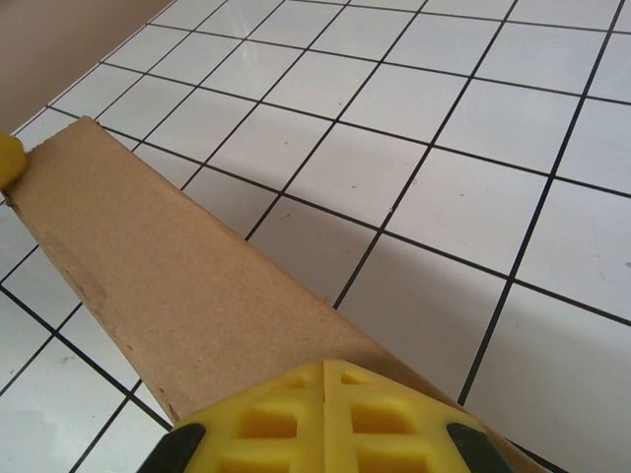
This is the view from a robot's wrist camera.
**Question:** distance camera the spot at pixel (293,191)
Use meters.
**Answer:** 0.352

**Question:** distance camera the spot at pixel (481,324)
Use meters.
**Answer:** 0.255

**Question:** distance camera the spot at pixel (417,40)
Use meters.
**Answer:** 0.434

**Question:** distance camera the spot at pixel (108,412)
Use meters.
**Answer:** 0.274

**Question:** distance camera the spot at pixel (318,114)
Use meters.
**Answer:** 0.401

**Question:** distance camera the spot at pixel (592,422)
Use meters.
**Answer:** 0.215

